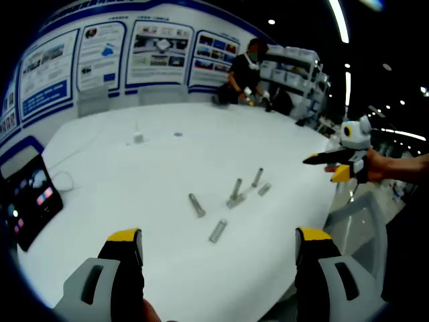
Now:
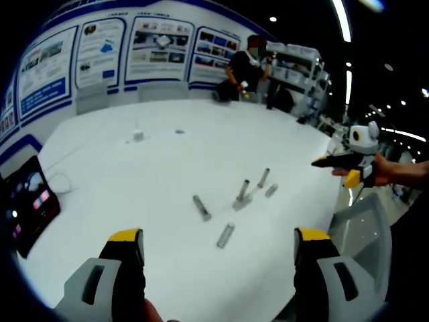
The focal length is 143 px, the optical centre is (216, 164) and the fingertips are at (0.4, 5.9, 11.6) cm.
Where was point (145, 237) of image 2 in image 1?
[143, 237]
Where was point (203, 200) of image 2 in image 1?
[198, 199]
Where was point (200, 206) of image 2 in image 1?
[195, 204]
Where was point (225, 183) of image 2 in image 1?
[220, 182]
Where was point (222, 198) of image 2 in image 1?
[216, 196]
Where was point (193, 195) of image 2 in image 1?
[188, 194]
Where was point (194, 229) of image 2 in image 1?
[188, 225]
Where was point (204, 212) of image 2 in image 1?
[198, 210]
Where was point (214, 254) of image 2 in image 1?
[207, 249]
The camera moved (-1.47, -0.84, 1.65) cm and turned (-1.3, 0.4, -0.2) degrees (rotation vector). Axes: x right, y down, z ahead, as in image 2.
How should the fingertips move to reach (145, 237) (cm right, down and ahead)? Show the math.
Same point in image 1: (143, 237)
Lens distortion: too large to triangulate
Depth ≈ 19.8 cm
Right of the camera ≈ -12.3 cm
Down from the camera ≈ 12.6 cm
Offset = (right, down, depth) − fingertips = (-12.3, 12.6, 19.8) − (0.4, 5.9, 11.6) = (-12.7, 6.7, 8.2) cm
Would the fingertips close on that exact spot? no
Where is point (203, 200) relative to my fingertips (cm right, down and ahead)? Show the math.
Same point in image 1: (198, 199)
Lens distortion: small
Corrected for the turn = (198, 199) rotated by (1.3, -0.4, 0.2) degrees = (197, 196)
Shift in x = 197 − 203 = -6 px, too small to triangulate
Depth ≈ 29.6 cm
Right of the camera ≈ -2.8 cm
Down from the camera ≈ 7.8 cm
Offset = (right, down, depth) − fingertips = (-2.8, 7.8, 29.6) − (0.4, 5.9, 11.6) = (-3.2, 1.9, 18.0) cm
Would the fingertips close on that exact spot? no
